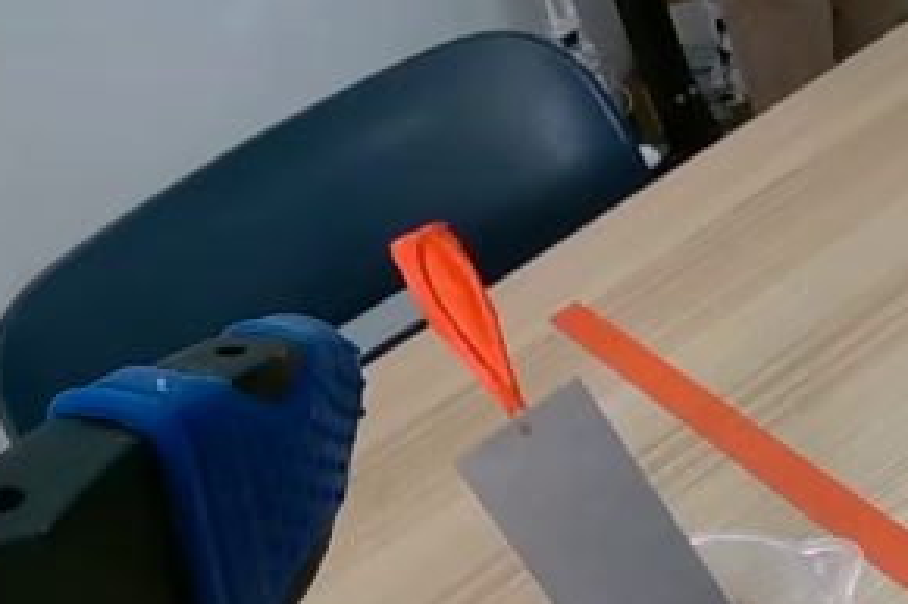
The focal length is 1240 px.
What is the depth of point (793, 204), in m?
0.654
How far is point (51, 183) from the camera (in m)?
1.152
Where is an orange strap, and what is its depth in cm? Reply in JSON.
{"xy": [430, 258], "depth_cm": 33.4}
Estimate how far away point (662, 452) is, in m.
0.533
